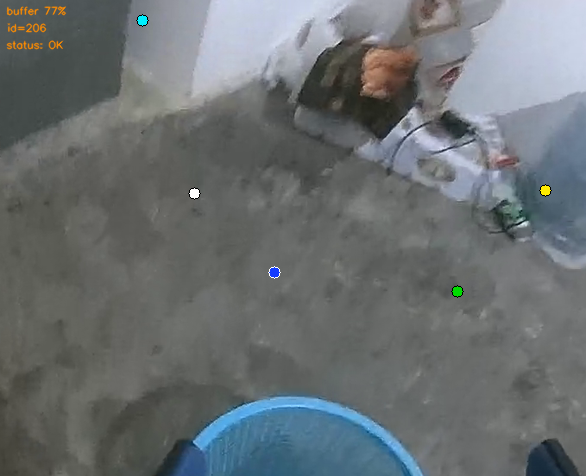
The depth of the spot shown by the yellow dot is 1190 millimeters.
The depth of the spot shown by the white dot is 988 millimeters.
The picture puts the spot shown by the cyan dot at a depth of 1105 millimeters.
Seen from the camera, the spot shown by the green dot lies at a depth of 999 millimeters.
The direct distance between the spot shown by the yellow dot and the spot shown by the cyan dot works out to 1022 millimeters.
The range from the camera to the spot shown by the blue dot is 901 millimeters.
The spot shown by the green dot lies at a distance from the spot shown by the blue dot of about 367 millimeters.
